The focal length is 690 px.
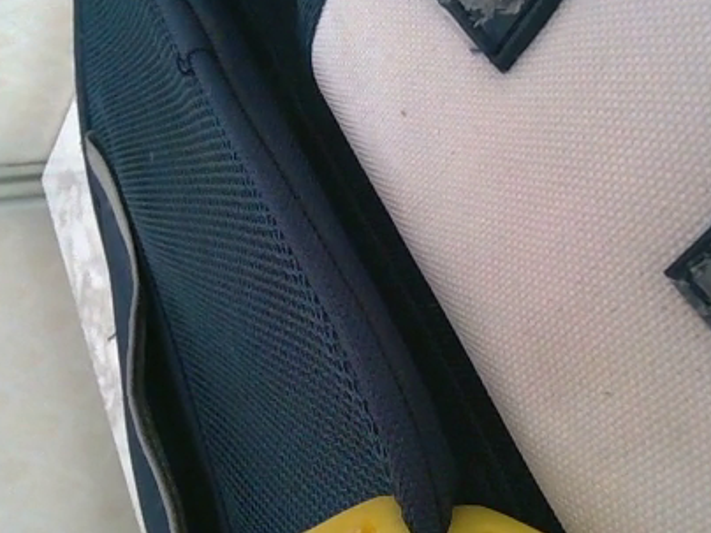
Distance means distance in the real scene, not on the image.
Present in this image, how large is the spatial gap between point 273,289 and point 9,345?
694 mm

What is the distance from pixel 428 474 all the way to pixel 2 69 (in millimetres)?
585

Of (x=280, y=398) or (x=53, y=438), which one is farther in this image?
(x=53, y=438)

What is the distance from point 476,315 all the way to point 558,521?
27mm

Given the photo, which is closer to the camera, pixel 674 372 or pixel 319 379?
pixel 674 372

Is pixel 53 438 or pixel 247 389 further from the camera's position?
pixel 53 438

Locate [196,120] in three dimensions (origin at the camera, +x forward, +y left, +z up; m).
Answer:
(0.120, 0.027, 0.025)

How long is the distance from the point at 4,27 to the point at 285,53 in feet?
1.56

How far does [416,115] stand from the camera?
0.09 meters

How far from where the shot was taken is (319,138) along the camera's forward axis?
0.11 metres

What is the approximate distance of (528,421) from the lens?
0.08 meters

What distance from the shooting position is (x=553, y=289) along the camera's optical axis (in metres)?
0.08

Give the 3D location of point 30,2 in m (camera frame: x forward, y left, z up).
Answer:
(0.492, 0.220, 0.180)

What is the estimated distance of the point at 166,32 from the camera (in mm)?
126

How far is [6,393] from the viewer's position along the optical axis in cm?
70.0

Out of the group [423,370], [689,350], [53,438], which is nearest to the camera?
[689,350]

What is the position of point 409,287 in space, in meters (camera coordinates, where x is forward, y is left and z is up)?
(0.099, -0.008, -0.003)

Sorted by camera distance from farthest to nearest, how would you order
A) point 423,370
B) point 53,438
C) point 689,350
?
1. point 53,438
2. point 423,370
3. point 689,350

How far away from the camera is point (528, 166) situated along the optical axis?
79 millimetres

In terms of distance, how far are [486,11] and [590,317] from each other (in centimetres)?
3.8

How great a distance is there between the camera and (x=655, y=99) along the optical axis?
2.64 inches

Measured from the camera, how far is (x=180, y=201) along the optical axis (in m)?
0.13

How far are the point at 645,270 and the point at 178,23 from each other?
0.09m
